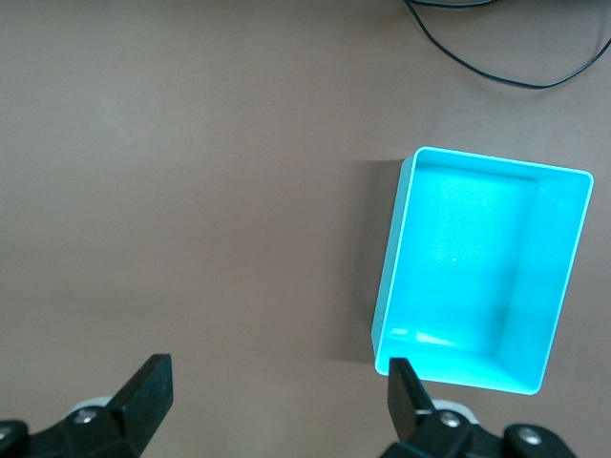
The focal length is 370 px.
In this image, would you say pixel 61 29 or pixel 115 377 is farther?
pixel 115 377

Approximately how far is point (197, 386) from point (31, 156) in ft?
1.514

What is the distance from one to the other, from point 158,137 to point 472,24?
50.8 centimetres

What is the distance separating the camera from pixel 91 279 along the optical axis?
0.606 metres

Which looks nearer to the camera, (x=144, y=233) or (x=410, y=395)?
(x=410, y=395)

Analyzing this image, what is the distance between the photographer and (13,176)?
0.584 meters

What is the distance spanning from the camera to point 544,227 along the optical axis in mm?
549

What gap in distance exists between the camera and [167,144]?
0.576 m

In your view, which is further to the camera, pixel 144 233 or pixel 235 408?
pixel 235 408

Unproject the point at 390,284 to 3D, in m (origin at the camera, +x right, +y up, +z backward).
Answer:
(0.112, -0.074, -0.500)

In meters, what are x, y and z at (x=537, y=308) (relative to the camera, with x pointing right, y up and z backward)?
(0.336, -0.115, -0.537)

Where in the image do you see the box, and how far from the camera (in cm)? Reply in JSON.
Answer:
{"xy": [468, 259], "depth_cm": 59.4}

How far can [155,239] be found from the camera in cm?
59.7

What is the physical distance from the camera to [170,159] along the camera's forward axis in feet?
1.899

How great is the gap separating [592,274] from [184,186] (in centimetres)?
67.7

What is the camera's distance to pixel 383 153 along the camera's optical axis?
57.6 centimetres

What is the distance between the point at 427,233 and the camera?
0.589 m

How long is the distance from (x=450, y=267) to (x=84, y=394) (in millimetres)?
659
